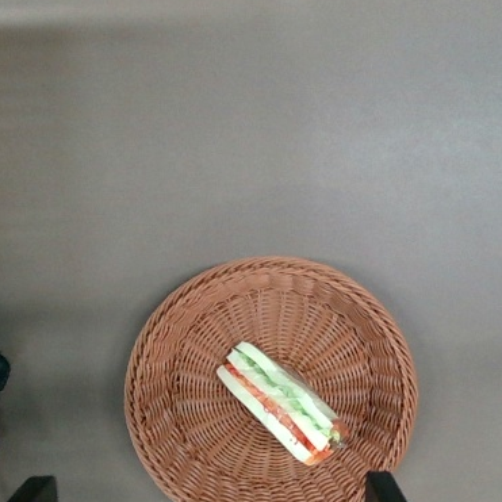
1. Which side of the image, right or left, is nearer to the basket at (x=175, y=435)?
left
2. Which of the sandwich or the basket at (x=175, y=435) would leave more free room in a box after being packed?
the sandwich
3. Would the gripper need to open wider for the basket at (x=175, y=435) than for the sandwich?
yes
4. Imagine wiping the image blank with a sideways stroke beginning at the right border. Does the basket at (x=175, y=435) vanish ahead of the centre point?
no
